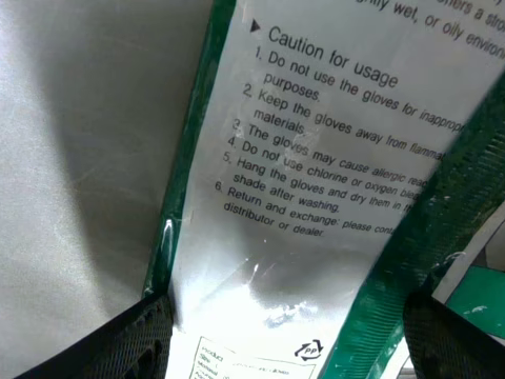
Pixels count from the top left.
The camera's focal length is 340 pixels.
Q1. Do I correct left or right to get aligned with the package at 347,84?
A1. right

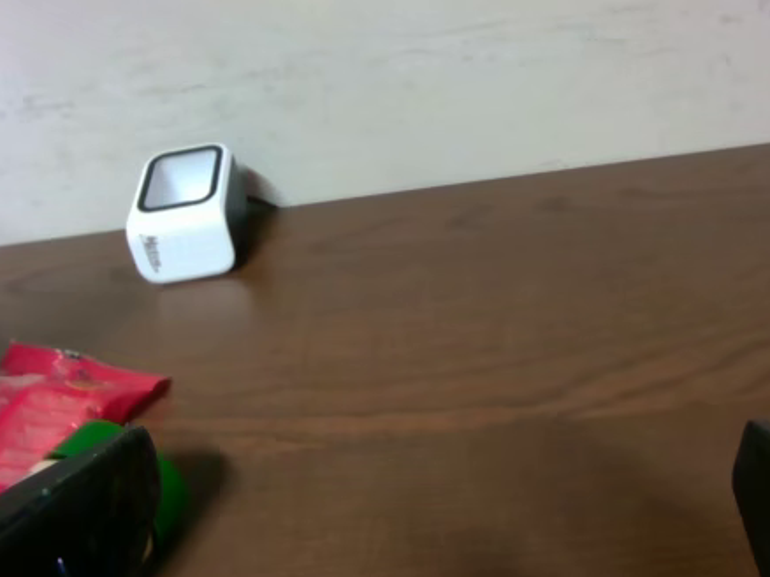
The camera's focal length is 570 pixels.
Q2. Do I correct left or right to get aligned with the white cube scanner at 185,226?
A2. left

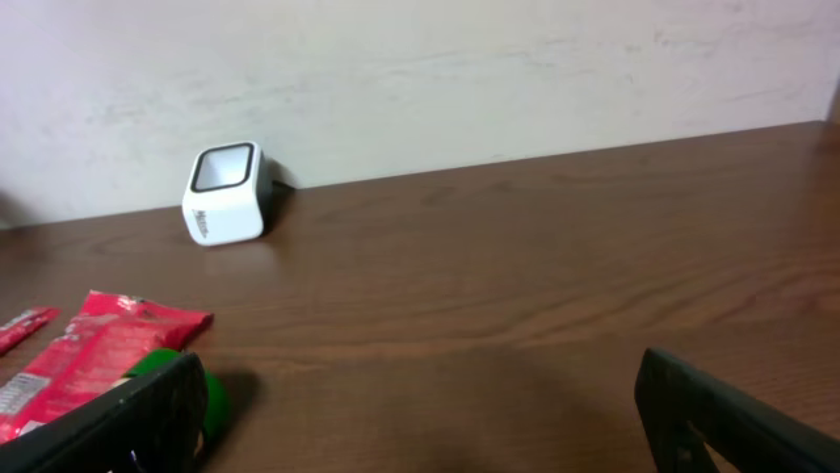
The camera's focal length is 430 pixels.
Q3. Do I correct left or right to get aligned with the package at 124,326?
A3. left

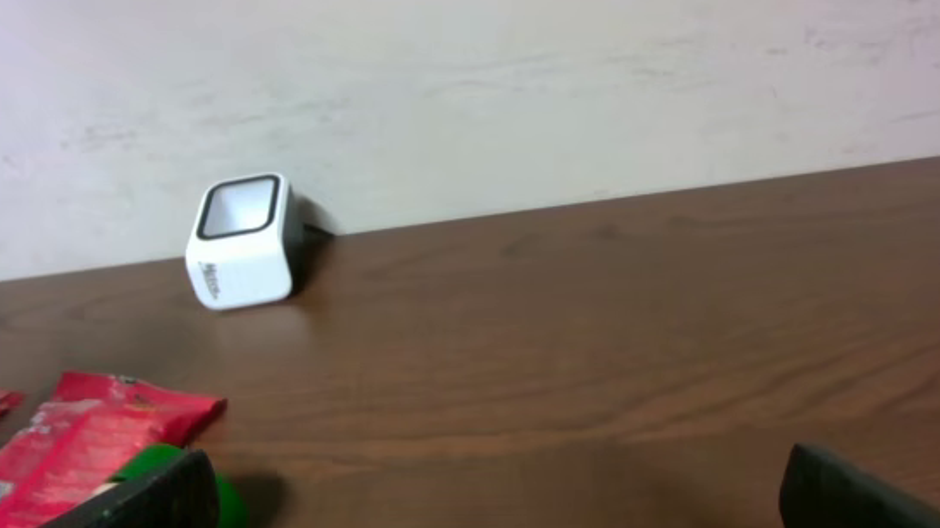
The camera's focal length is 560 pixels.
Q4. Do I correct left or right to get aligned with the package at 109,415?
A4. left

